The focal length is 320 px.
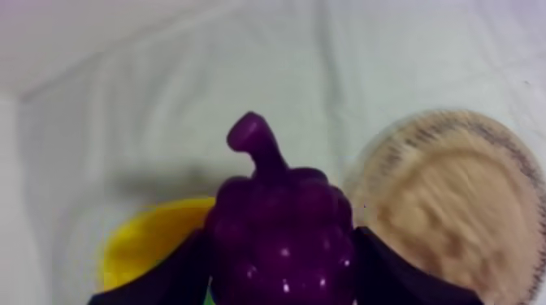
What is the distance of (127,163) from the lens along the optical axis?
1.359 ft

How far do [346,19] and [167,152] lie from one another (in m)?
0.30

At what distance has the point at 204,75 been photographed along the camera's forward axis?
415 mm

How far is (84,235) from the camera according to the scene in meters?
0.41

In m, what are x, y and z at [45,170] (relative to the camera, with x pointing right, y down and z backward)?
(-0.391, 0.027, -0.436)

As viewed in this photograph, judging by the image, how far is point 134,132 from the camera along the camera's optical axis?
0.42m

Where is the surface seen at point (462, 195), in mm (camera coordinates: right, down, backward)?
(238, 51, -340)

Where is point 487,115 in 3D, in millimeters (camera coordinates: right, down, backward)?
(288, -53, -349)

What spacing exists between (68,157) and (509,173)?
0.65 metres

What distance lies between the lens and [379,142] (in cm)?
36.7

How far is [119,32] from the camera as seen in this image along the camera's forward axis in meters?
0.41

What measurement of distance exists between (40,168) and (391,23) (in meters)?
0.61

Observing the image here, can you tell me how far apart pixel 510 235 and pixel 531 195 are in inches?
2.56

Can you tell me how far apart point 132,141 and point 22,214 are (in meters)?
0.26

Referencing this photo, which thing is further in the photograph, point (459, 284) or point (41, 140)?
point (41, 140)

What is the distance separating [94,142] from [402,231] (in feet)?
1.47

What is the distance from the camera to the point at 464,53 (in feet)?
1.20

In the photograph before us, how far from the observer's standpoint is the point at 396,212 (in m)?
0.35

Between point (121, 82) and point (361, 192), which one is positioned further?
point (121, 82)

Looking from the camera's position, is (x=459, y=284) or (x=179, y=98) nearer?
(x=459, y=284)

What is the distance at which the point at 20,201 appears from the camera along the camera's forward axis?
16.11 inches
